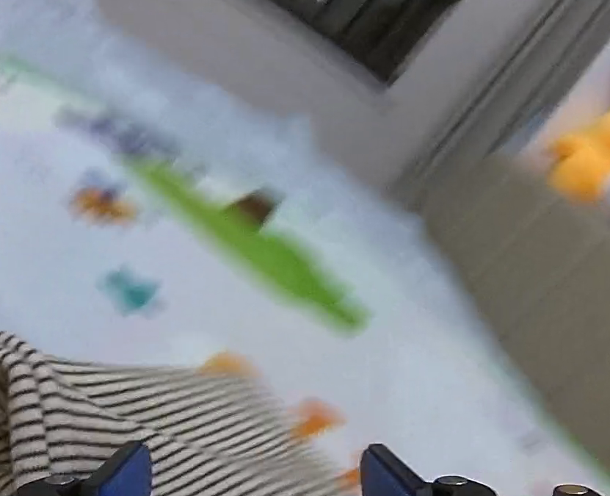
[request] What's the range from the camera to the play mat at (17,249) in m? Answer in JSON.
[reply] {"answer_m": 0.269}
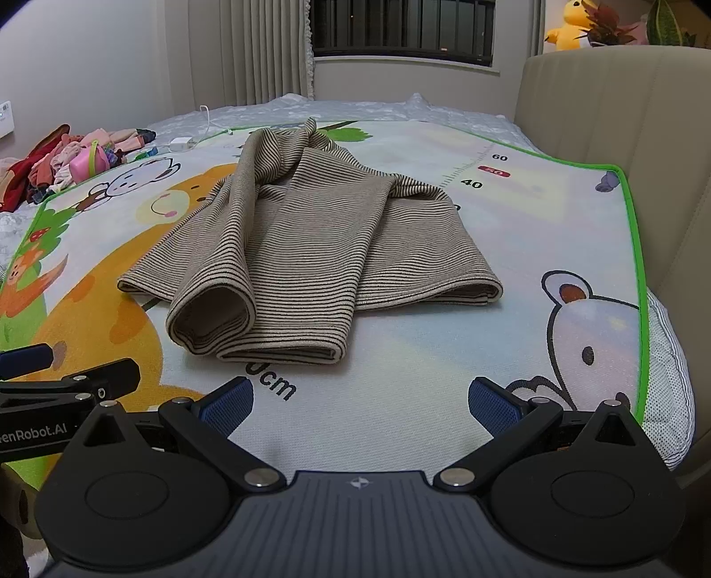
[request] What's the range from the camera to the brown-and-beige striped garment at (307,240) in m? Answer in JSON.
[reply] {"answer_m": 0.285}
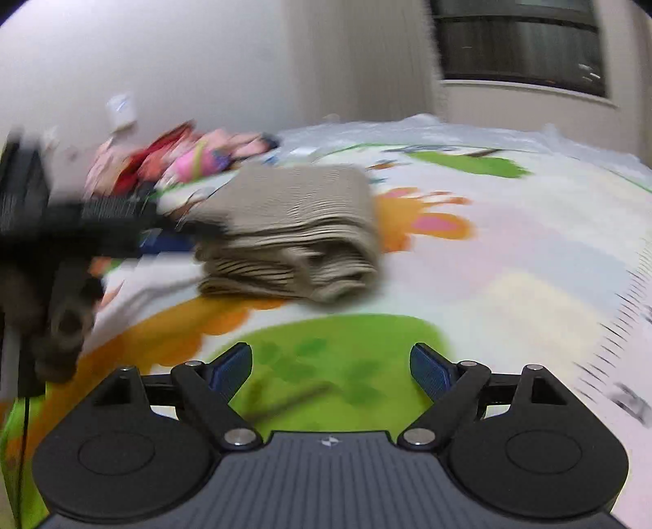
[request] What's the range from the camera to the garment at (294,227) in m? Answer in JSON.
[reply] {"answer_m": 0.191}
